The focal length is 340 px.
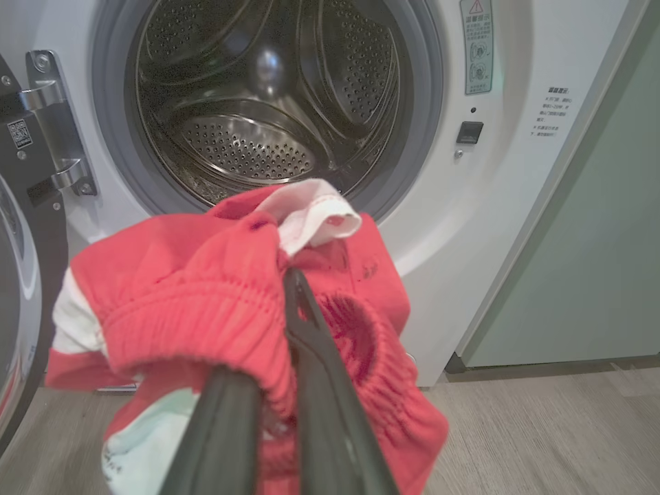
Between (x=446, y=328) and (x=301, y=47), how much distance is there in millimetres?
547

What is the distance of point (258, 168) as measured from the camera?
2.431 feet

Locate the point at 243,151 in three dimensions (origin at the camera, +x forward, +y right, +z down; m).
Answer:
(0.718, -0.188, -0.210)

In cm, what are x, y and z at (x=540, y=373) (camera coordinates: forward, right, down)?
(74.2, 42.8, 25.8)

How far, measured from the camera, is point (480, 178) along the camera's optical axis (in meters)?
0.389

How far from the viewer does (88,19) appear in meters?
0.247

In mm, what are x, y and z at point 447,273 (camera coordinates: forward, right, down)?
(462, 152, 33)

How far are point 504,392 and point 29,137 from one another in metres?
0.827

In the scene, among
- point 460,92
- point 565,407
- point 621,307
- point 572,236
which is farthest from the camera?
point 565,407

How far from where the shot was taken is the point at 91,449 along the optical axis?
50.6cm

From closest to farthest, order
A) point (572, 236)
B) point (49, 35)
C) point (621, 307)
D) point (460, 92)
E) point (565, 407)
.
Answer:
point (49, 35) < point (460, 92) < point (572, 236) < point (621, 307) < point (565, 407)

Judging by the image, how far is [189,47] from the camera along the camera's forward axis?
0.572m

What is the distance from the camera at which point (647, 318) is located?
0.612 m

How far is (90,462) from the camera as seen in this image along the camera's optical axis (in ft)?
1.610

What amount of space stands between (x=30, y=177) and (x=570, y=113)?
19.91 inches

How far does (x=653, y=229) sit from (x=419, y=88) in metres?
0.389

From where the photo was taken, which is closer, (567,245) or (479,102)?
(479,102)

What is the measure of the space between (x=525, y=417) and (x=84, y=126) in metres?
0.815

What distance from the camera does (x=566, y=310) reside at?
1.827 ft

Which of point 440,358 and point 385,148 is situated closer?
point 385,148

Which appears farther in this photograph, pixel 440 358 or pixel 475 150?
pixel 440 358

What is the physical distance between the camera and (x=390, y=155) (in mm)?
389

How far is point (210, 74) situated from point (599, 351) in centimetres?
88.4
